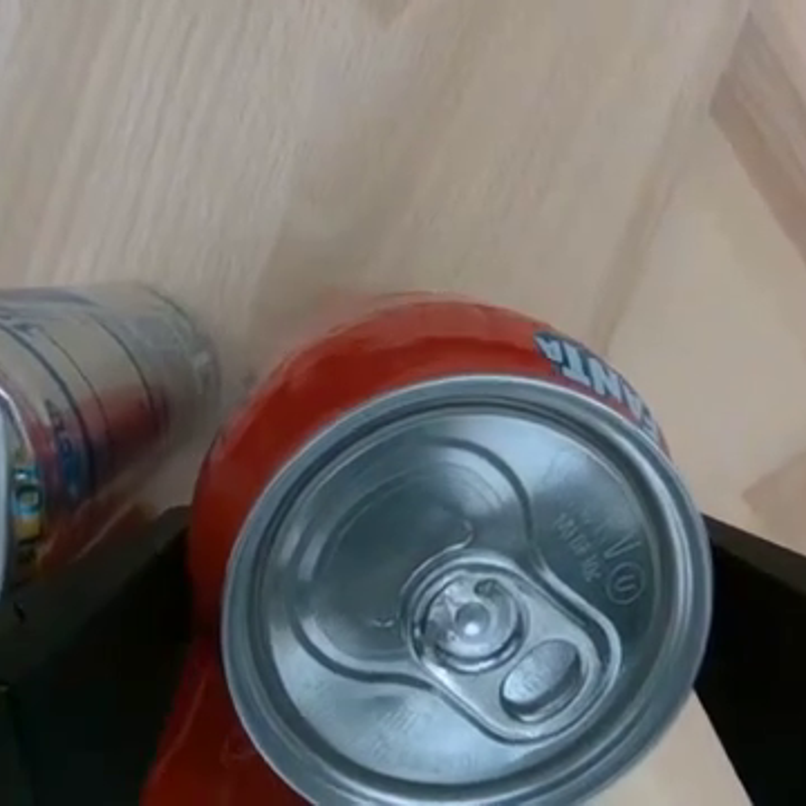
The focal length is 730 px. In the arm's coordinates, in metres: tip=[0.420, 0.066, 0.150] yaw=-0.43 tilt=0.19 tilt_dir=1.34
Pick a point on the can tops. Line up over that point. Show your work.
Can tops: pixel (462, 592)
Spot straight below the gripper: (438, 529)
Error right in the picture ≈ 0.001 m
Error up in the picture ≈ 0.002 m
Picture right, in the arm's axes = (cos(yaw), sin(yaw)) = (cos(-0.43), sin(-0.43)) = (0.909, -0.417)
Picture up, in the arm's axes = (-sin(yaw), cos(yaw)) = (0.417, 0.909)
Move = error right × picture right + error up × picture up = 0.001 × (0.909, -0.417) + 0.002 × (0.417, 0.909) = (0.002, 0.001) m
Goal = tip + move = (0.420, 0.066) + (0.002, 0.001) = (0.422, 0.067) m
Distance to move = √(0.002² + 0.001²) = 0.002 m
Lined up before the move (within 0.02 m)? 0.002 < 0.02, so yes
